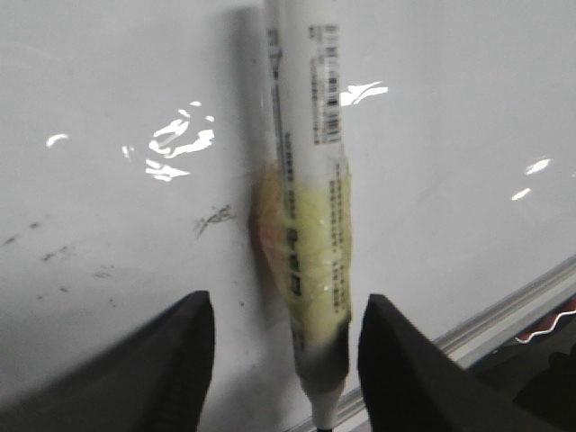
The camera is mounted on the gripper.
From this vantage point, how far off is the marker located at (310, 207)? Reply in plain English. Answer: I'd say 4.0 inches.
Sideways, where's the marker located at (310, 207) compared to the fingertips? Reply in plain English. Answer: Estimate: 0.2 inches to the right.
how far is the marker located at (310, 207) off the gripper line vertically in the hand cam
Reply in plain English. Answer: Roughly 1.3 inches up.
